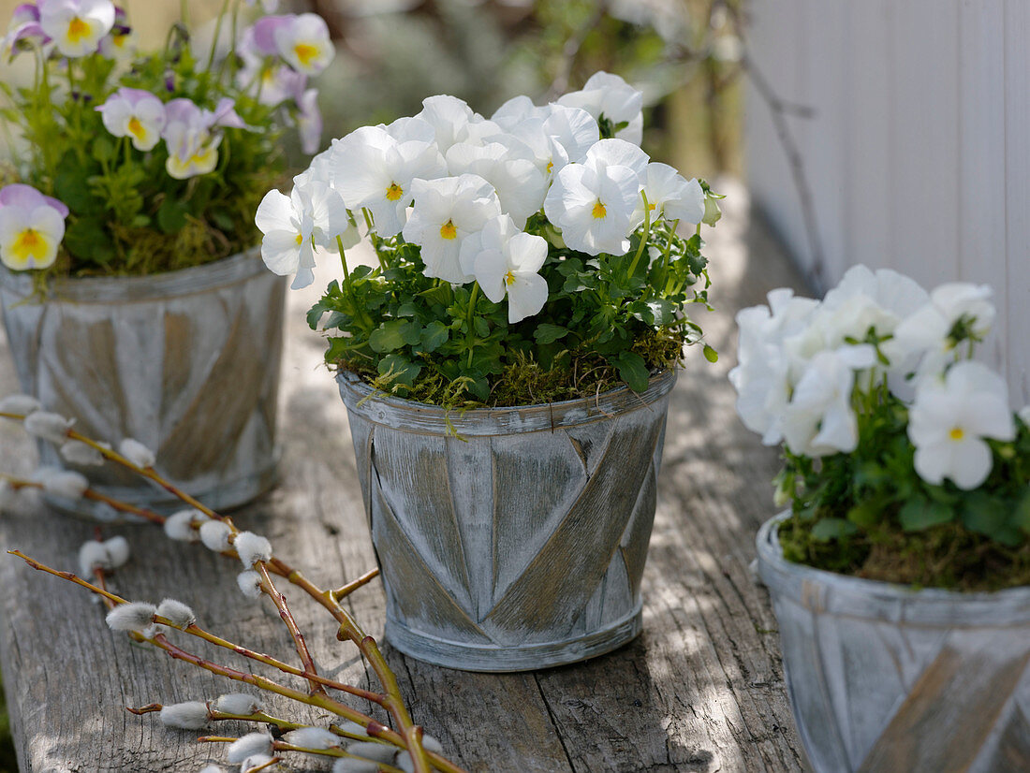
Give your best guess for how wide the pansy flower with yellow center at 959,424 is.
Something like 1.4 inches.
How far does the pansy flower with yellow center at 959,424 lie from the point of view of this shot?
23.3 inches or so.
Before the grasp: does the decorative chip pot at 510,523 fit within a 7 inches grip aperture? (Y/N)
Y
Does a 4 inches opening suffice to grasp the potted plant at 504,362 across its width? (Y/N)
N
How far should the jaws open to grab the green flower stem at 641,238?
I'd estimate 0.1 inches.
